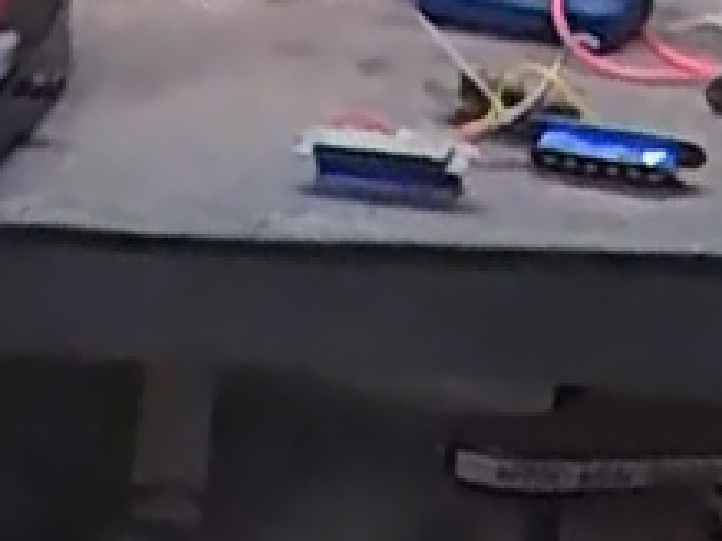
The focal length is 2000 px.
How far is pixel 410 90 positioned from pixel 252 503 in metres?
0.634

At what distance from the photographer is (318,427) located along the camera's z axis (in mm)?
1455

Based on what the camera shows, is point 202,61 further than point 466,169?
Yes

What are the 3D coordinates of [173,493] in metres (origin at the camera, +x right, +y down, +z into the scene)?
(-0.117, 0.139, 1.254)

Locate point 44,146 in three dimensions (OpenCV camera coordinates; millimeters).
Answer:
(-138, -54, 883)

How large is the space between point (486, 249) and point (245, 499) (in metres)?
0.752

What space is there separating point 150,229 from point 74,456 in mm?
456

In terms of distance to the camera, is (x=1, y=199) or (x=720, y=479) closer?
(x=1, y=199)

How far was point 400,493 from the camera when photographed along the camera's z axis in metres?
1.419

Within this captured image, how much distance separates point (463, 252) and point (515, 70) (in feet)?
0.360

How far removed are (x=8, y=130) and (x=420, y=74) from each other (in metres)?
0.191

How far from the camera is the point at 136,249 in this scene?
809mm

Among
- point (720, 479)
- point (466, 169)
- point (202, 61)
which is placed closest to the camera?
point (466, 169)

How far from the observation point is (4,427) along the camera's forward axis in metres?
1.251

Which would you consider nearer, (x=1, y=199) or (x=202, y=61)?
(x=1, y=199)

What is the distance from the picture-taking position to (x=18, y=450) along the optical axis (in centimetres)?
124.8

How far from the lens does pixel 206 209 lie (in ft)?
2.670

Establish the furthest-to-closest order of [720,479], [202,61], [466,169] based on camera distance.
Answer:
1. [720,479]
2. [202,61]
3. [466,169]

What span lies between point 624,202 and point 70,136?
0.253 m

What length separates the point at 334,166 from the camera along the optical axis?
82.4 cm

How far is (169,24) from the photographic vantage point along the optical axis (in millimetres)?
1026

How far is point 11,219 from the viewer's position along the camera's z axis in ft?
2.704

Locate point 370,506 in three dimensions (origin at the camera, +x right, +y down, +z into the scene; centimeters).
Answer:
(0.7, 17.0, 144.3)
